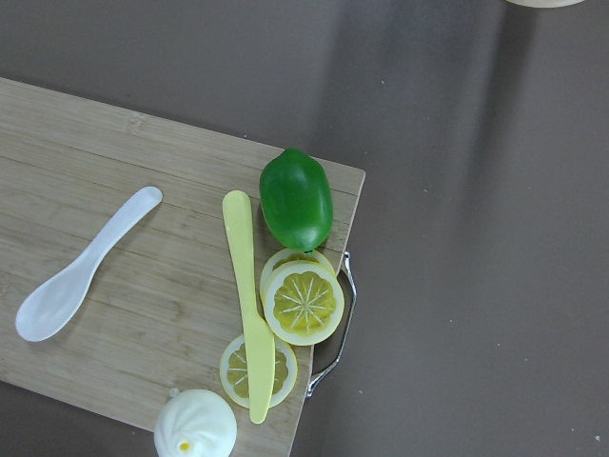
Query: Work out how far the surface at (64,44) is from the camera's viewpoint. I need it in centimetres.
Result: Depth: 37.5 cm.
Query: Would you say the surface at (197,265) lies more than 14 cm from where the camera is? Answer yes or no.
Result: yes
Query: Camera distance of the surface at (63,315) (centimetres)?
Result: Somewhere near 34.1 cm.
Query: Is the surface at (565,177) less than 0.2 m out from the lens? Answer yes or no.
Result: no
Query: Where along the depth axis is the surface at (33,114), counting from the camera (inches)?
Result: The surface at (33,114) sits about 14.1 in away.
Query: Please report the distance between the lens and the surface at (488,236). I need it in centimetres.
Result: 33.7 cm.
